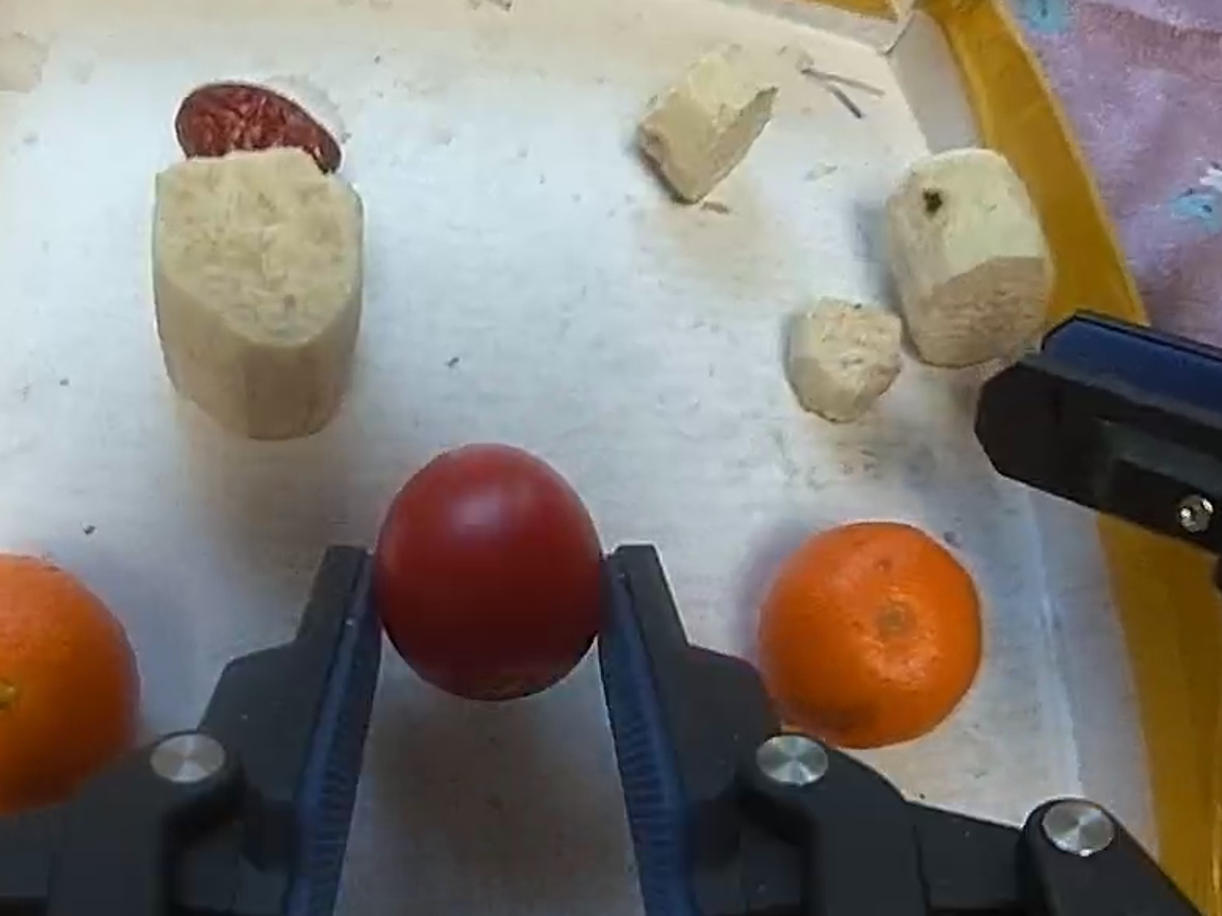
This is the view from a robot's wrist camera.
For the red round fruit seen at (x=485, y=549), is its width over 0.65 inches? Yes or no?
yes
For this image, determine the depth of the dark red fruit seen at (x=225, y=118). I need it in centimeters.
around 15.6 centimeters
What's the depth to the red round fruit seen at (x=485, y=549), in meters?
around 0.107 meters
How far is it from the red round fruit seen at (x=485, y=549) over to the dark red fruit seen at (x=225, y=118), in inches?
around 3.5 inches
